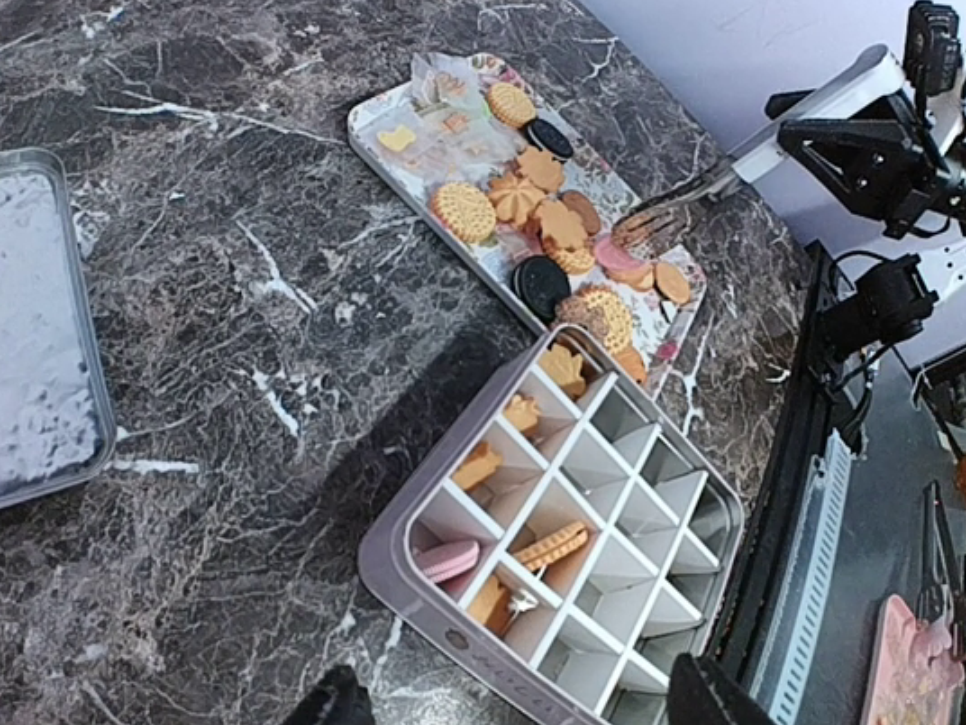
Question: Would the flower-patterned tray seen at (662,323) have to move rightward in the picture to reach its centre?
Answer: no

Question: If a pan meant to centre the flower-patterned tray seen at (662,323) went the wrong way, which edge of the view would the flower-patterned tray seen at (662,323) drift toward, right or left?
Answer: right

